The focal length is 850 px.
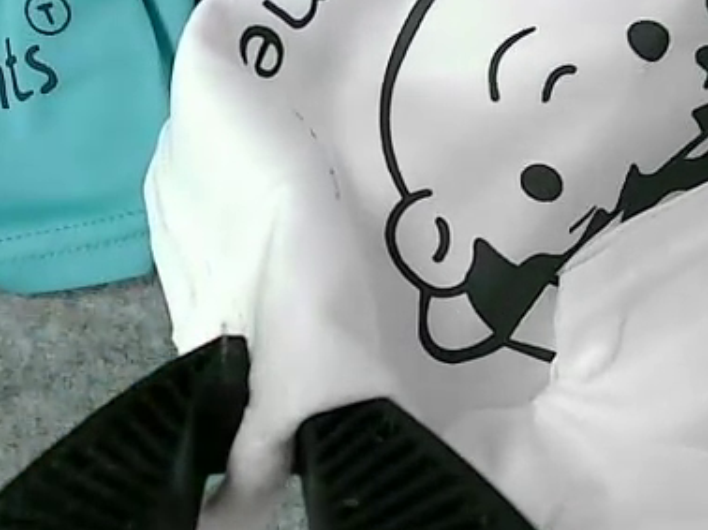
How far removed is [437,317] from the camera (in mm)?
225

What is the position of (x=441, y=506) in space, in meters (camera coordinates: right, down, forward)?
(0.009, 0.026, 0.096)

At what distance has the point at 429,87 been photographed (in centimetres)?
21.1

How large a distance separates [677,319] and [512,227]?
0.05 m

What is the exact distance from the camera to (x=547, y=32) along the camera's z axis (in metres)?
0.22

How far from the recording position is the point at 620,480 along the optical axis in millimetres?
236

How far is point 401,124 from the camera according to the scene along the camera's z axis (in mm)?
209

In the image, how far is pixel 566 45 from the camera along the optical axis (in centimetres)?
21.8

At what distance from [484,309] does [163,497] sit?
146mm

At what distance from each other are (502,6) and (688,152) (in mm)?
65

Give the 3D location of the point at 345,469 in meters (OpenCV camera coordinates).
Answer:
(-0.001, 0.024, 0.104)

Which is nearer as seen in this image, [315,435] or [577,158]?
[315,435]

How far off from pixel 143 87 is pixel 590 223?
12.7 cm

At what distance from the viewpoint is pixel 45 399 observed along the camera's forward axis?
23.5 centimetres

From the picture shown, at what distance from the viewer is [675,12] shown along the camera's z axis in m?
0.23

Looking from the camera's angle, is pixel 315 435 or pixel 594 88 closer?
pixel 315 435

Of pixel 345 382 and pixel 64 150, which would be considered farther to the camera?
pixel 64 150
